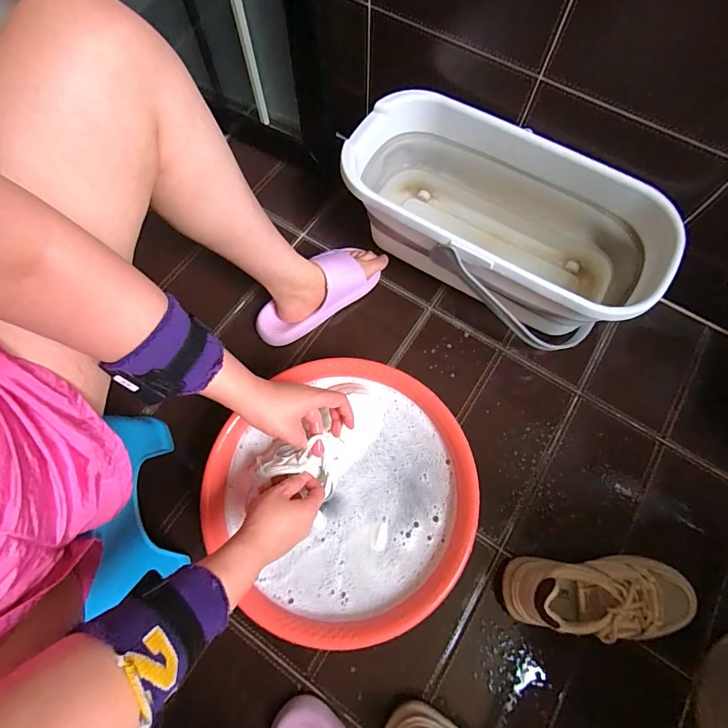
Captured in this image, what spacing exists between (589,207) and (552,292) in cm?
21.9

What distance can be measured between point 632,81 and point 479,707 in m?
0.890

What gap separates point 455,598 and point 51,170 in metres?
0.699

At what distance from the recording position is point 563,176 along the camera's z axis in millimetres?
669

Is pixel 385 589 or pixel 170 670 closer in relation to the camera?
pixel 170 670

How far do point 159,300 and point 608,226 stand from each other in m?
0.699

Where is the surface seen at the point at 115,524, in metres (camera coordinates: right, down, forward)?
(-0.312, 0.201, 0.503)

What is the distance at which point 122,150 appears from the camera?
1.211ft

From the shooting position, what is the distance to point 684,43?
47.8 cm

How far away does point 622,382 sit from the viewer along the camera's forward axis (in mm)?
774

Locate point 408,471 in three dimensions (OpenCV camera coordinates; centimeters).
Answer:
(6.4, 15.4, 57.4)

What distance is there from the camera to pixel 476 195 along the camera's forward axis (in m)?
0.770

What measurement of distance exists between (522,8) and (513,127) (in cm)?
17.8

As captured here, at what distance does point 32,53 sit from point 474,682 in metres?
0.853

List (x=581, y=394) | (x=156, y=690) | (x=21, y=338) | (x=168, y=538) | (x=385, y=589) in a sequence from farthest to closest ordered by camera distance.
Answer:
(x=581, y=394) > (x=168, y=538) > (x=385, y=589) > (x=21, y=338) > (x=156, y=690)

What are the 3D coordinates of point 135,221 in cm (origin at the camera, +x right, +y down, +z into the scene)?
(-23.1, -14.5, 40.7)

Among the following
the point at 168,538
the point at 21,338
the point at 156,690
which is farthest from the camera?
the point at 168,538

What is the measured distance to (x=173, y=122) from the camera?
0.394 metres

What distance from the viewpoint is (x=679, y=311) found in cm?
74.2

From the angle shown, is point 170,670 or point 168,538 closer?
point 170,670

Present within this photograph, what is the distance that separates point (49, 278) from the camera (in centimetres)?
28.5

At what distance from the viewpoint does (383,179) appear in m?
0.746

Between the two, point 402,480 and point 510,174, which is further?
point 510,174
